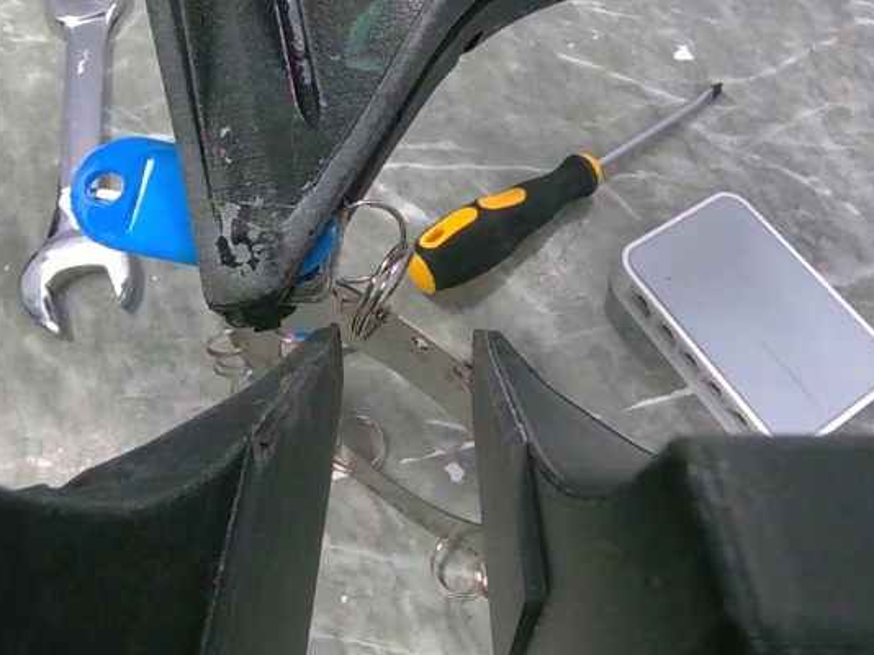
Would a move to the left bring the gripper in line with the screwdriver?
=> no
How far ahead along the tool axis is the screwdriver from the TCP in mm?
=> About 117 mm along the axis.
